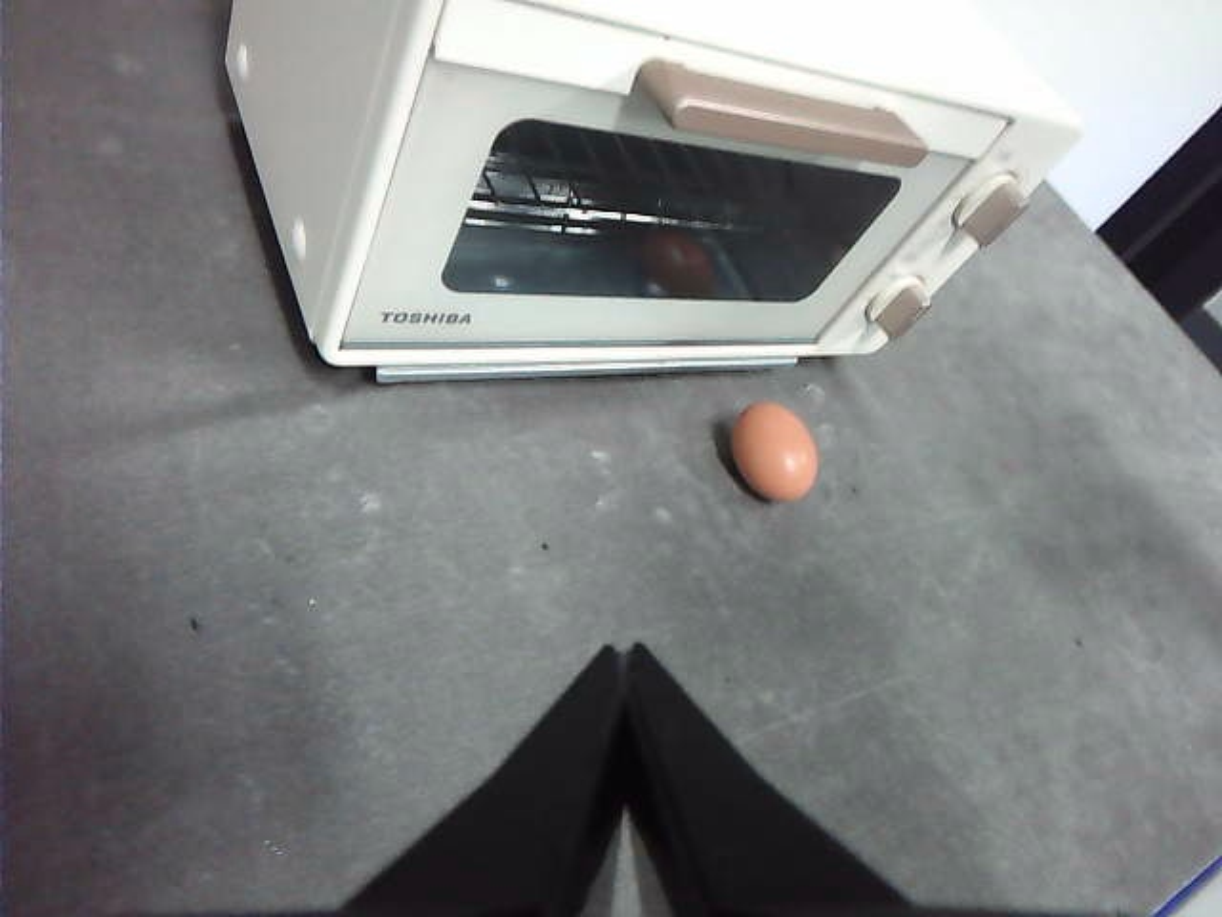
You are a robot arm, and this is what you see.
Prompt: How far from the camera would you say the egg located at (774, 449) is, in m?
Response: Around 0.471 m.

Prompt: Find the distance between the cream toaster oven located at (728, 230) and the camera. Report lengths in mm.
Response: 418 mm or so.

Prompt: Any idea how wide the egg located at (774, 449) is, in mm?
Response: Around 55 mm across.

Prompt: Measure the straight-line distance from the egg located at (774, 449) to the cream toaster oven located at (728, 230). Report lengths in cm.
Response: 12.2 cm

